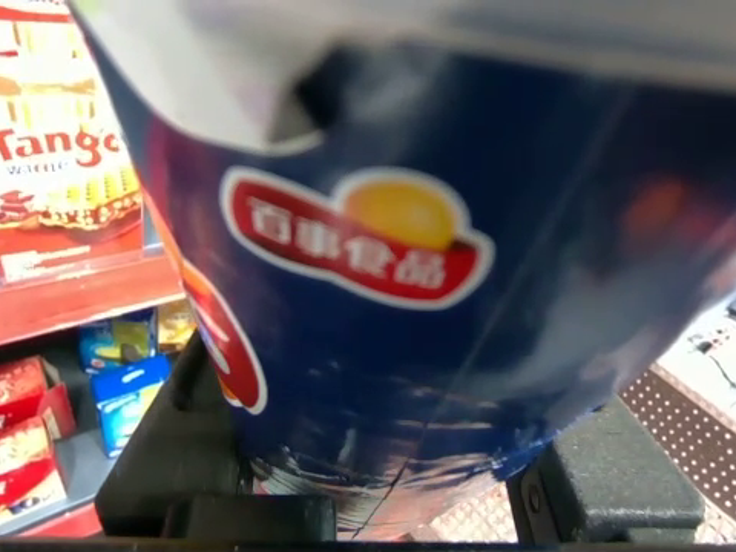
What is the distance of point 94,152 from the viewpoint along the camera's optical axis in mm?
304

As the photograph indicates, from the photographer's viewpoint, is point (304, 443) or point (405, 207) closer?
point (405, 207)

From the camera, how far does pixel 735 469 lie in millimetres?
527

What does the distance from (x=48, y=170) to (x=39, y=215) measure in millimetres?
33

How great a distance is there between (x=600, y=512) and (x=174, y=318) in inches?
27.95

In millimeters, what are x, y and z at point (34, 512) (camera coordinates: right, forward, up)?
(-397, 575, -283)

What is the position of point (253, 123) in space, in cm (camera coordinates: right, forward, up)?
(-0.9, 3.8, 1.2)

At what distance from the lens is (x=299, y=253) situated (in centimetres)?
4.5

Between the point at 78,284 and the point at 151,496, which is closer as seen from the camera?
the point at 151,496

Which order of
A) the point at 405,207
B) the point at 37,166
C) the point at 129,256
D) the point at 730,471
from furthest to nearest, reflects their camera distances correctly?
1. the point at 730,471
2. the point at 129,256
3. the point at 37,166
4. the point at 405,207

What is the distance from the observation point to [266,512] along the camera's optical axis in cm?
6.8

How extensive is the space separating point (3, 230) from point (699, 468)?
2.190 feet

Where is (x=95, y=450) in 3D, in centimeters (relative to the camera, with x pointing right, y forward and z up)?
(-36.0, 64.3, -23.0)

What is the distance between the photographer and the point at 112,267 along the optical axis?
364 mm

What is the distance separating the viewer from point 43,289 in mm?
339

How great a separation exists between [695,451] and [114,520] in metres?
0.635

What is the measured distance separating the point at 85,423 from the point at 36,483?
10.8 centimetres

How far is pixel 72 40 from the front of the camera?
0.342m

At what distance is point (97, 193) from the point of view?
0.322m

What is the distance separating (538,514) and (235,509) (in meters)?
0.049

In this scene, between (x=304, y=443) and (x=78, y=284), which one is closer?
(x=304, y=443)

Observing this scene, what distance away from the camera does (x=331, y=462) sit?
0.235 ft

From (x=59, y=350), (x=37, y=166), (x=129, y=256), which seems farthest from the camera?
(x=59, y=350)
